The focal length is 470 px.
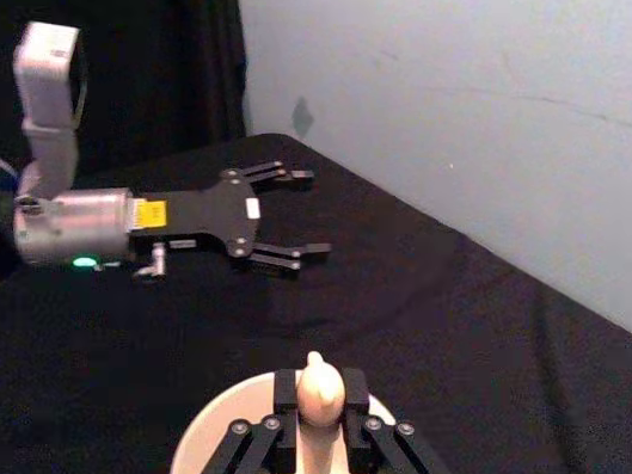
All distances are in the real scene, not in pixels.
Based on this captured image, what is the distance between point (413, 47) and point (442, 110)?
0.269ft

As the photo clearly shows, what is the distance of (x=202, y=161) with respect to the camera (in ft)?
2.526

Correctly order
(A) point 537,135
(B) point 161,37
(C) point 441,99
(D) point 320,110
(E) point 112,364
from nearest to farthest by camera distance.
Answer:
(E) point 112,364
(A) point 537,135
(C) point 441,99
(D) point 320,110
(B) point 161,37

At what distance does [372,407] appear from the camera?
27.7 cm

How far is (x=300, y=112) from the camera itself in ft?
2.631

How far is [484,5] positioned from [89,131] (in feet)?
2.374

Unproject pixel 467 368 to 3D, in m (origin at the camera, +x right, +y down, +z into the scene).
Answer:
(0.125, 0.109, 0.394)

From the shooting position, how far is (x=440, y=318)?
44.5 centimetres

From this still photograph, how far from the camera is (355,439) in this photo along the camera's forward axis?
13.4 cm

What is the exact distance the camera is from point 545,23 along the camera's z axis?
0.411 m

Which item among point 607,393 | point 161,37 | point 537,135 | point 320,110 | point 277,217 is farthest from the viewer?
point 161,37

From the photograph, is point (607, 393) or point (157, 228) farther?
point (607, 393)

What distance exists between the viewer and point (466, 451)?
0.331 meters

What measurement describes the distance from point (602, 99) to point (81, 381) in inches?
19.29

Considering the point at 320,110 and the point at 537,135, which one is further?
the point at 320,110

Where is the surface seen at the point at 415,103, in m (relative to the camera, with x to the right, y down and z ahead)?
(0.119, -0.162, 0.572)

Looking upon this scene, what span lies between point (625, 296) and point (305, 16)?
557 mm

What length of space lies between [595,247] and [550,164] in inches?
3.42

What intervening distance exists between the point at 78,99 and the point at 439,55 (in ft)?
1.303

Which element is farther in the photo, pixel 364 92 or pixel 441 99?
pixel 364 92

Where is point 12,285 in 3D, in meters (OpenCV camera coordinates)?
(-0.326, 0.053, 0.490)

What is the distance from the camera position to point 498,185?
508 millimetres

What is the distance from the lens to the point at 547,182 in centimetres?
45.8
